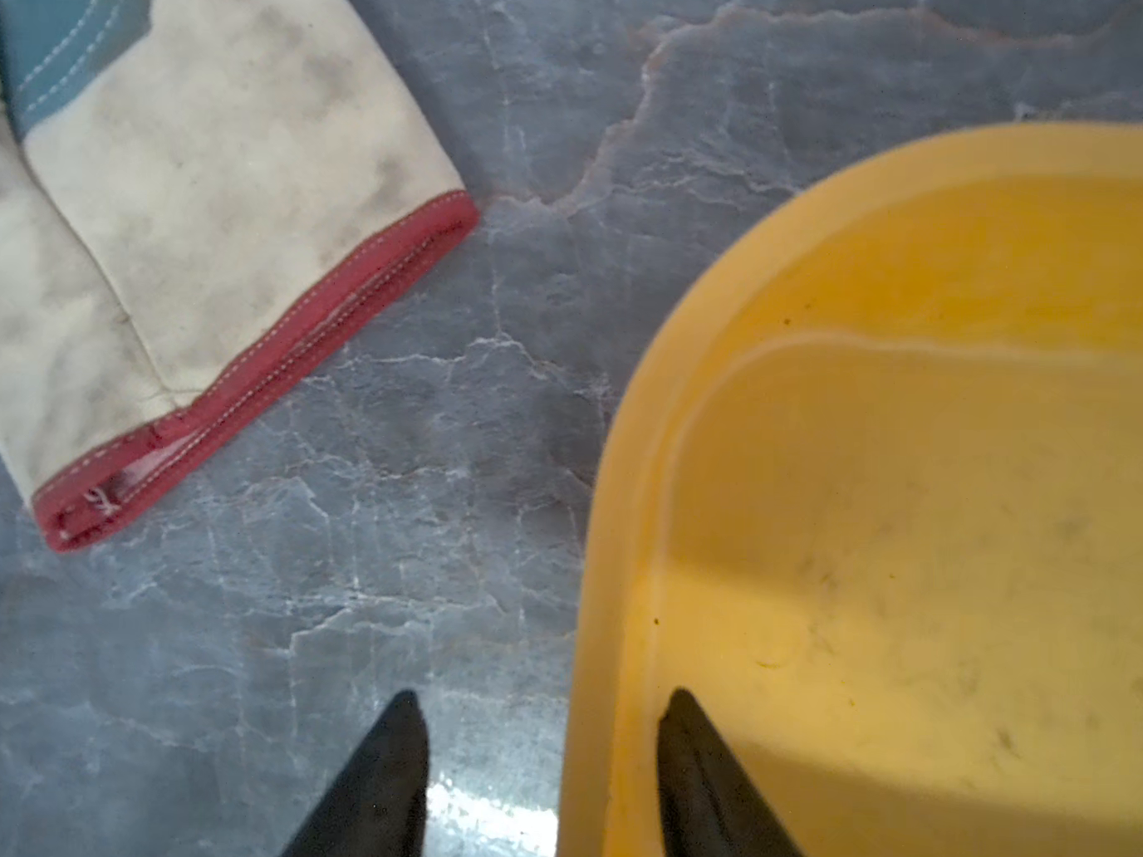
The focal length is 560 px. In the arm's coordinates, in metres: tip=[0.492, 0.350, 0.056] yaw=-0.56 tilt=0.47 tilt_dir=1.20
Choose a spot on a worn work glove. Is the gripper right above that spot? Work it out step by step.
Worn work glove: at (138, 196)
Where the gripper would land: (554, 643)
Offset right in the picture ≈ -0.094 m
Offset up in the picture ≈ 0.095 m
Picture right, in the arm's axes = (cos(yaw), sin(yaw)) = (cos(-0.56), sin(-0.56)) = (0.847, -0.531)
Picture up, in the arm's axes = (-sin(yaw), cos(yaw)) = (0.531, 0.847)
Move = offset right × picture right + offset up × picture up = -0.094 × (0.847, -0.531) + 0.095 × (0.531, 0.847) = (-0.029, 0.130) m
New position = tip + move = (0.492, 0.350) + (-0.029, 0.130) = (0.463, 0.480) m
Distance to move = √((-0.029)² + 0.130²) = 0.133 m
Lined up (within 0.02 m)? 0.133 ≥ 0.02, so no
